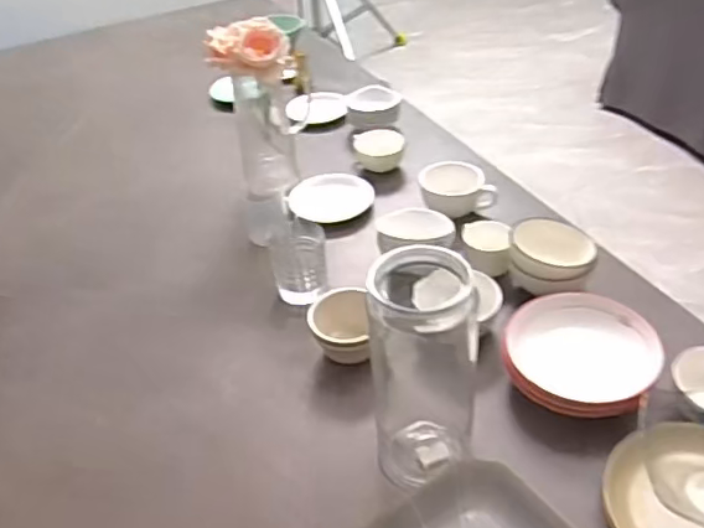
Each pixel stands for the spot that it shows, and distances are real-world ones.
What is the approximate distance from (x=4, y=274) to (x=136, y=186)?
0.29 metres

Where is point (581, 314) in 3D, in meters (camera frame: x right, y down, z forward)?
(0.288, 0.063, 0.859)

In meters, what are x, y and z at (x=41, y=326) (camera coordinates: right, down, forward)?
(-0.444, 0.090, 0.995)

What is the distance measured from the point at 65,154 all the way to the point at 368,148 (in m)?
0.64

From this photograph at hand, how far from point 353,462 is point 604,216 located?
78.46 inches

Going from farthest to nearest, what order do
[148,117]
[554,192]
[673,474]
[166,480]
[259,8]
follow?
[554,192] → [259,8] → [148,117] → [166,480] → [673,474]

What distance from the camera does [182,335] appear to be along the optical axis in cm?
96.9

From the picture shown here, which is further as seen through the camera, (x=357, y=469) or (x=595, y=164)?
(x=595, y=164)

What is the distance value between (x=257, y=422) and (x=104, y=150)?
2.660 feet

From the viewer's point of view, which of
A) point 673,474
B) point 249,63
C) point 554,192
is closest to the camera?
point 673,474

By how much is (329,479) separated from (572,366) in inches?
12.14

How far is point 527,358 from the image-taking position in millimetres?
810

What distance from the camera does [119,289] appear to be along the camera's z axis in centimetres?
105.8

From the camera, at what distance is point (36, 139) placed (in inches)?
57.08

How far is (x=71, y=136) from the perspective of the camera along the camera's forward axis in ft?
4.79

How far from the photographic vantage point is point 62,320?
3.292 ft

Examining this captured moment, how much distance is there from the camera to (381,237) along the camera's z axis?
1.01 meters

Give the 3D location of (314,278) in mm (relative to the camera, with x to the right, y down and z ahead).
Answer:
(-53, 20, 972)

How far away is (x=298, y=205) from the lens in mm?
1135

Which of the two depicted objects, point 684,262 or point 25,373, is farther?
point 684,262

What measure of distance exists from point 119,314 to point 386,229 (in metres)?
0.41

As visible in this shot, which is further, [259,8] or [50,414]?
[259,8]

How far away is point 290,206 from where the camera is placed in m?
1.13
